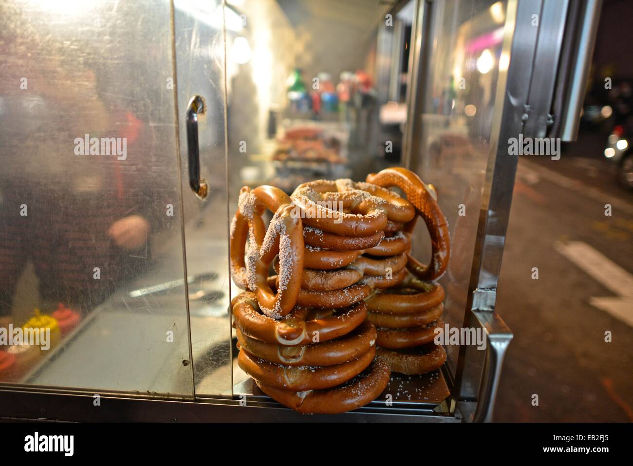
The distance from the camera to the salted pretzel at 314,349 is 560 millimetres.
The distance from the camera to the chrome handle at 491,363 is 552 millimetres.
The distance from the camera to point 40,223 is 606 millimetres.
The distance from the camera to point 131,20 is 545 millimetres.
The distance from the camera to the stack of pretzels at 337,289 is 586 millimetres.
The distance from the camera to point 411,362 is 665 millimetres.
